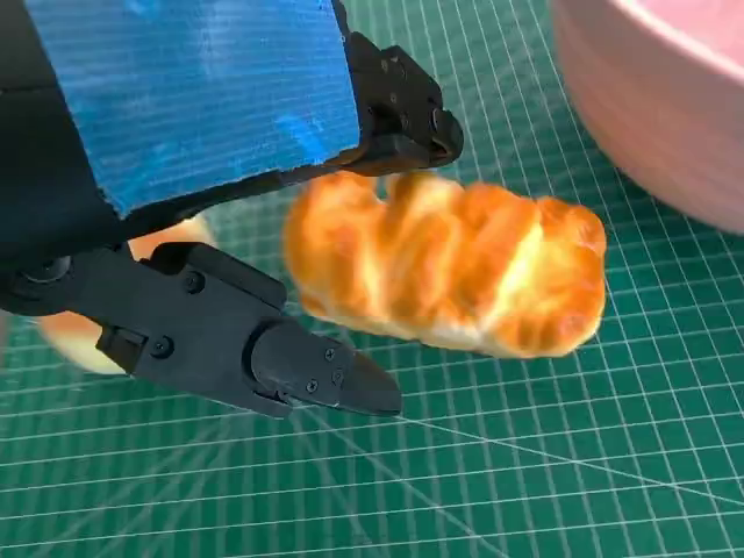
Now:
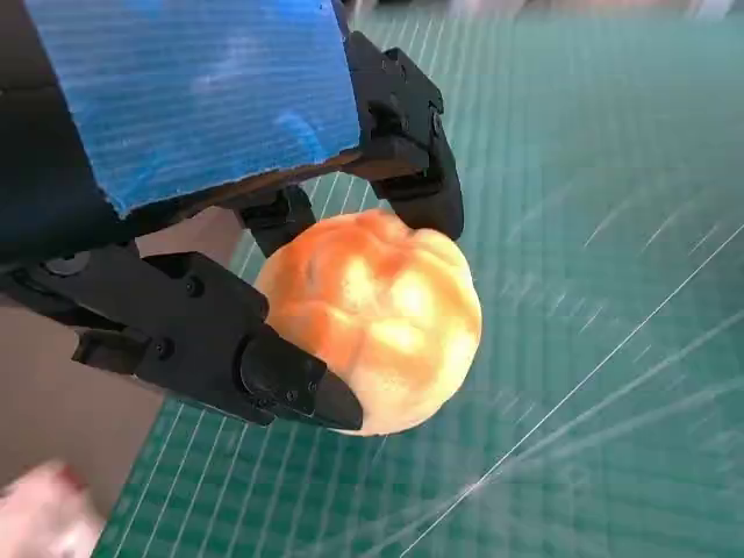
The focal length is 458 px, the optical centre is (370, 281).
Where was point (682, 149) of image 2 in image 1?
[451, 23]
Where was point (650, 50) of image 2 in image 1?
out of view
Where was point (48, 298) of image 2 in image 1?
on the gripper
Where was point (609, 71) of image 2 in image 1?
out of view
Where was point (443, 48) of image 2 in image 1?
out of view
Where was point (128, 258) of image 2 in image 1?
on the gripper
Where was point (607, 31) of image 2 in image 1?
out of view
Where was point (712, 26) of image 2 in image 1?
out of view
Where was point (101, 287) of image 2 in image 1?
on the gripper
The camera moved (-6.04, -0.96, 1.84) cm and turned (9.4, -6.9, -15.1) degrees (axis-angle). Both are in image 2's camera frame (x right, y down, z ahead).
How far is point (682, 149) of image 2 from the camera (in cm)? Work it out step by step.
Match in image 1: (451, 23)
Lens distortion: small
Corrected for the turn = (451, 23) rotated by (-9.4, 6.9, 15.1) degrees = (554, 142)
Parallax in x = 554 − 682 = -128 px
Pixels from centre = 554 − 370 = 184 px
Depth = (focal length × move right − pixels from centre × move ahead) ÷ parallax = (458 × (-6.04) − 184 × 1.84) ÷ (-128) = (-2766.32 − 338.56) ÷ (-128) = -3104.88 ÷ (-128) = 24.3 cm
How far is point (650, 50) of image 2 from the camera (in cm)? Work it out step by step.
Match in image 1: out of view, so can't triangulate
Depth by eye ≈ 29.5 cm
